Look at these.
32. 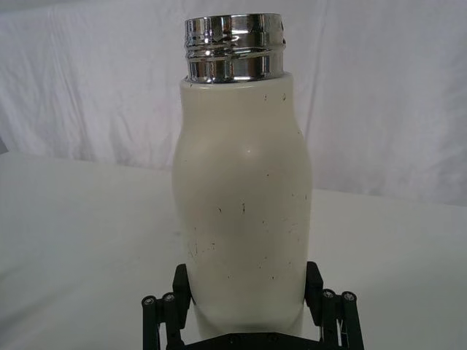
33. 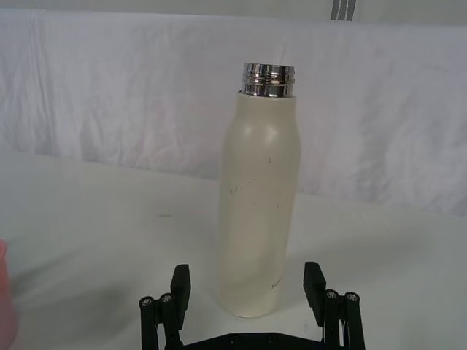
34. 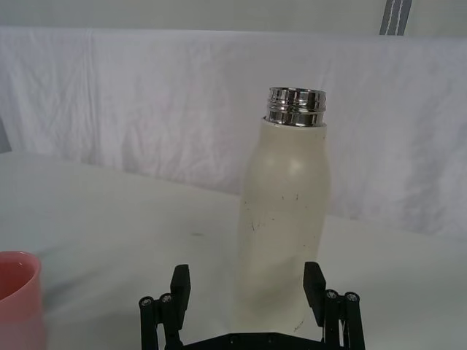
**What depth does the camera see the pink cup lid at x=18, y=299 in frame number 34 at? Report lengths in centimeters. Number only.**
19.8

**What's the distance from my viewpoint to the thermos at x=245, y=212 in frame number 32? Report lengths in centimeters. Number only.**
11.9

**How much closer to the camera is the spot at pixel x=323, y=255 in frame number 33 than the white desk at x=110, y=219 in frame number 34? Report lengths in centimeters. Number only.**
8.7

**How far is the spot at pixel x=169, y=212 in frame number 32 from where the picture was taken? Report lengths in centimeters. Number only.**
42.3

